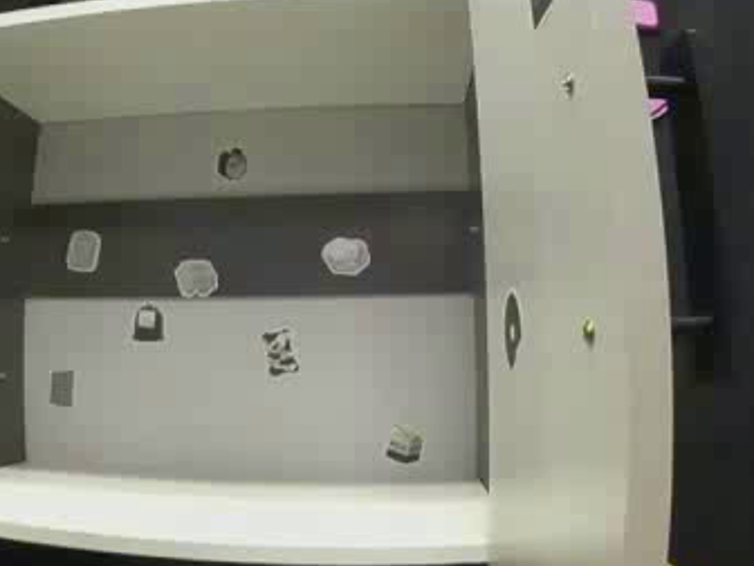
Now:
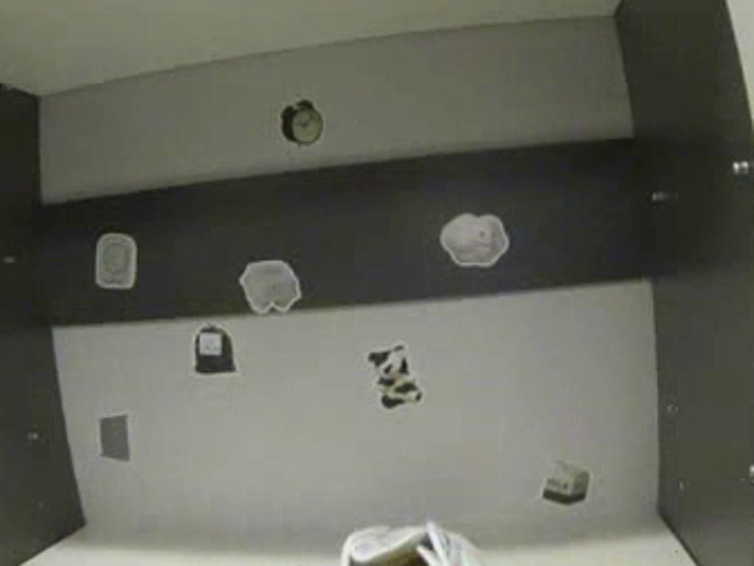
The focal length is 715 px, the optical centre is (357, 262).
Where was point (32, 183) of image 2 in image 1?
[27, 187]
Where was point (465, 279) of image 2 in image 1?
[337, 284]
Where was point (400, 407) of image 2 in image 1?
[282, 376]
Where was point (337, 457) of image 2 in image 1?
[230, 412]
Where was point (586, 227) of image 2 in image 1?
[427, 253]
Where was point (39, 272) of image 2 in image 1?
[23, 254]
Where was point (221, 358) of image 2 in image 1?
[152, 330]
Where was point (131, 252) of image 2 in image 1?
[96, 245]
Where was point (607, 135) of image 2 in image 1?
[447, 188]
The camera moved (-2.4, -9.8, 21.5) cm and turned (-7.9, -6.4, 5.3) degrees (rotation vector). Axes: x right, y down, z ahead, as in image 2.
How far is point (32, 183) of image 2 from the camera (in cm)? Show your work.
In image 1: (27, 187)
Lens distortion: too large to triangulate
Depth ≈ 59.1 cm
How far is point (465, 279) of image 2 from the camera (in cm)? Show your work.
In image 1: (337, 284)
Lens distortion: small
Without the rotation = (337, 284) rotated by (7.9, 6.4, -5.3) degrees = (415, 183)
Shift in y = 183 − 279 = -96 px
Pixels from centre = 183 − 262 = -79 px
Depth = (focal length × move down − pixels from centre × move ahead) ÷ shift = (715 × (-9.8) − (-79) × 21.5) ÷ (-96) = (-7007 − (-1698.5)) ÷ (-96) = -5308.5 ÷ (-96) = 55.3 cm
